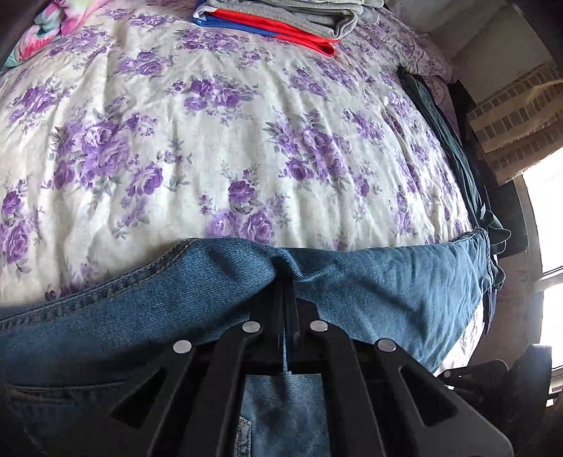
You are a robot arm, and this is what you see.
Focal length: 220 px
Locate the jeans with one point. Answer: (387,281)
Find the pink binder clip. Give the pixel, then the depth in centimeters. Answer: I'd need a view that shows the pink binder clip, and this one doesn't.
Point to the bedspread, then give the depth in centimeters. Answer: (211,141), 12.4 centimeters
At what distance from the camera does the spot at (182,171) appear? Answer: about 11.1 centimeters
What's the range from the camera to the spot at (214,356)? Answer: about 5.8 centimeters
